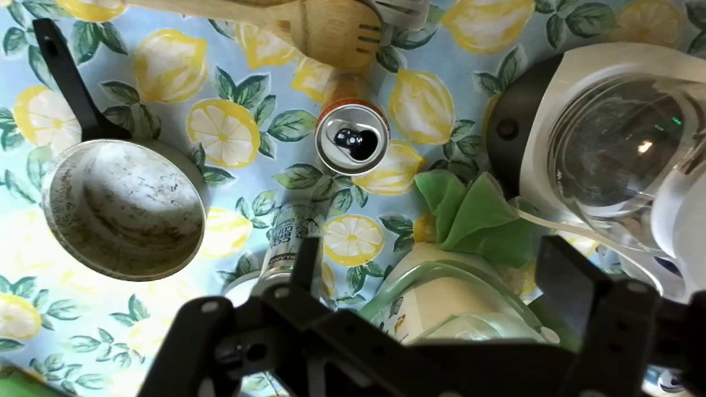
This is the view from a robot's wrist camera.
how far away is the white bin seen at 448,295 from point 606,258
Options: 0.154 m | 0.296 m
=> 0.296 m
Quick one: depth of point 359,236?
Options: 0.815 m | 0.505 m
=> 0.505 m
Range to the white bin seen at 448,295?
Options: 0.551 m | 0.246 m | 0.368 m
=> 0.368 m
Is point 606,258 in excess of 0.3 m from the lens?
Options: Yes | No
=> Yes
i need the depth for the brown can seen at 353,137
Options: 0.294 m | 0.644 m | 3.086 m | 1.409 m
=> 0.294 m
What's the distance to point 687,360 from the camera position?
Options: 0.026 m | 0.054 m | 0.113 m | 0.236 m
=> 0.113 m
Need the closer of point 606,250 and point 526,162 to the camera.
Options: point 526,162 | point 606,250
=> point 526,162
